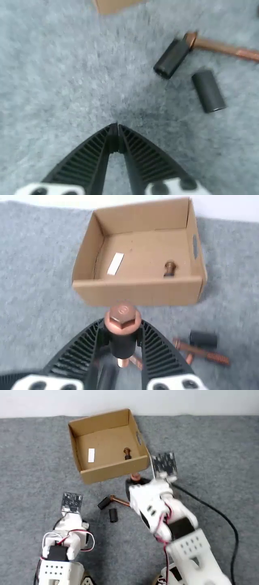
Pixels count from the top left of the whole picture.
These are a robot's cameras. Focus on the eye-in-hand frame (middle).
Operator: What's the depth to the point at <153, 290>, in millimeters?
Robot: About 259 millimeters
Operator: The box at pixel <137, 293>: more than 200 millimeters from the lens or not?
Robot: Yes
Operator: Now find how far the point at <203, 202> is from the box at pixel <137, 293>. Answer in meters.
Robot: About 0.260 meters
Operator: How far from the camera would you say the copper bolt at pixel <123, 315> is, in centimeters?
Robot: About 11.1 centimeters
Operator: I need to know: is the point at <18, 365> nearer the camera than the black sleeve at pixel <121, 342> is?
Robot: No
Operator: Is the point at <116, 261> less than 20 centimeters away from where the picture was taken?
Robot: No
